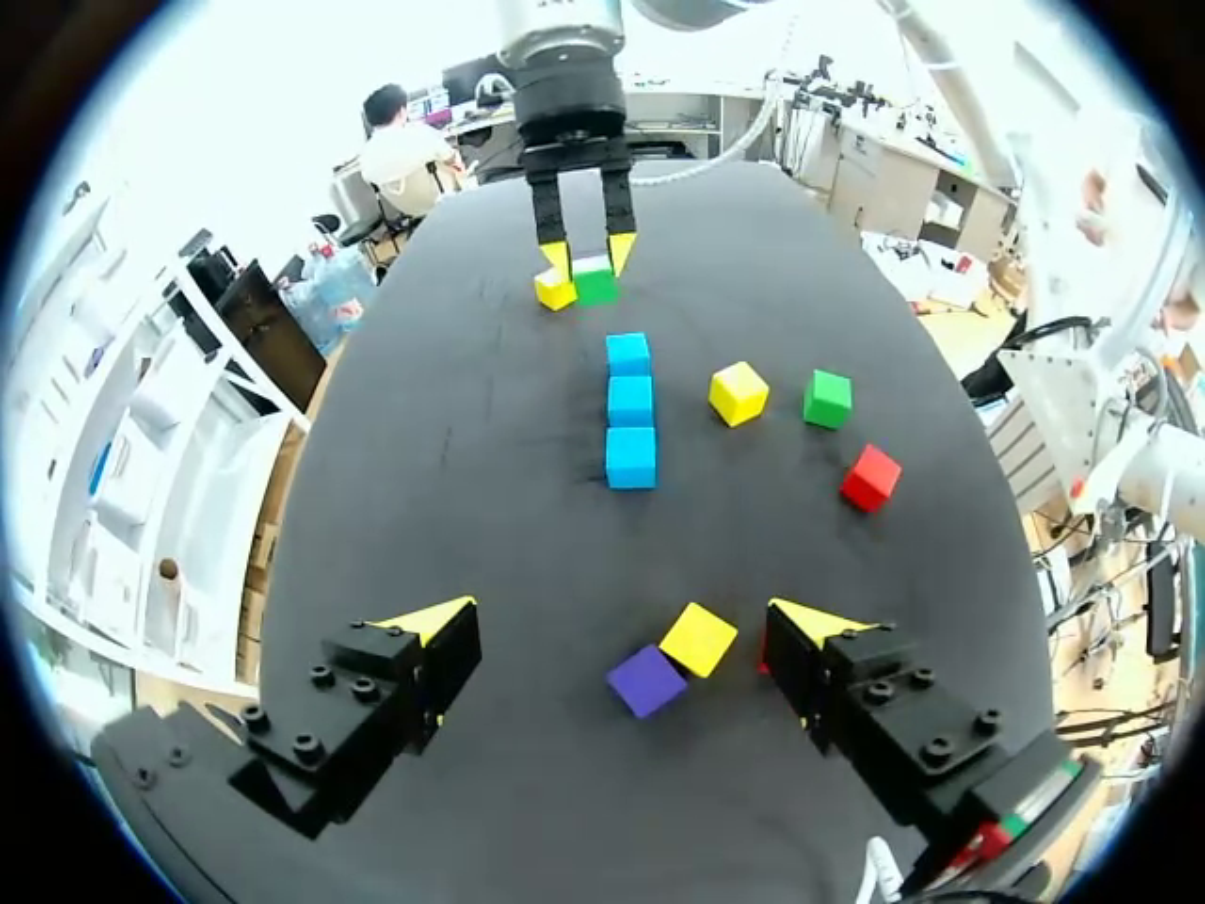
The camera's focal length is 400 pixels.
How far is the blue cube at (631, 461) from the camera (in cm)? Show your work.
True size ≈ 3.9 cm
Edge pixels: (631, 428), (631, 488)
Size in pixels = 488 − 428 = 60 px
Depth = focal length × true size / size in pixels = 400 × 3.9 / 60 = 26.0 cm
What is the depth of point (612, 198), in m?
0.246
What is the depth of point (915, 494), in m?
0.244
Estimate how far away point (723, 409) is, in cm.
28.0
